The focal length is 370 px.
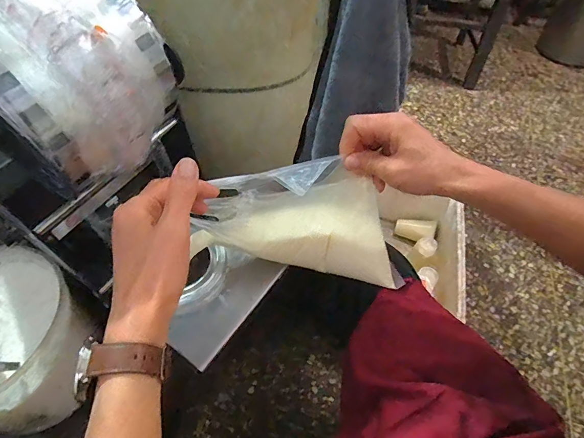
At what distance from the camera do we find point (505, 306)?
3.491 ft

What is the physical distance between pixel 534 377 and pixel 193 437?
0.847 meters

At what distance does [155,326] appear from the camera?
0.278 metres

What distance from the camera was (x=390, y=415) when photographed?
491mm

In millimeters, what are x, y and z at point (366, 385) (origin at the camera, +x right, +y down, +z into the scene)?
(104, 232, 523)

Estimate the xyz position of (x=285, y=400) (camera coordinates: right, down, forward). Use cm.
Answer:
(-1.7, 44.6, 91.6)

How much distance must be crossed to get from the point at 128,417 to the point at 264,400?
2.453 feet

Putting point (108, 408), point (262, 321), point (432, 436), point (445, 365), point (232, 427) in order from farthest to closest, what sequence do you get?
1. point (262, 321)
2. point (232, 427)
3. point (445, 365)
4. point (432, 436)
5. point (108, 408)

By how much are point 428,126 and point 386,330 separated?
4.019ft

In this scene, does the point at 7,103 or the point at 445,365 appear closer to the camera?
the point at 7,103

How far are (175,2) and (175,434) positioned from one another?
2.779 ft

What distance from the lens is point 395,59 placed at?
41.4 centimetres

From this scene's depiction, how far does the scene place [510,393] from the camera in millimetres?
499

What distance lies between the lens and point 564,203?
0.393m

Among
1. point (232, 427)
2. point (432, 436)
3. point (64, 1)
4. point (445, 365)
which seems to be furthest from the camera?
point (232, 427)

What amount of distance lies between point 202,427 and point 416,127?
81.6 cm

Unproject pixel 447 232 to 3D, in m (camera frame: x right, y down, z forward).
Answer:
(0.430, 0.036, 1.044)

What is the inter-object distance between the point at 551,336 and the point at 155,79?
1.158 metres

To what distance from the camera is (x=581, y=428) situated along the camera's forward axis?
88.6cm

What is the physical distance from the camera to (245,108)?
2.278 ft

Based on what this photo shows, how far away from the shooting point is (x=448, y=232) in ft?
3.412

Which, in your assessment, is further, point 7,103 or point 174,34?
point 174,34

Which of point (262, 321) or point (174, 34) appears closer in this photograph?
point (174, 34)
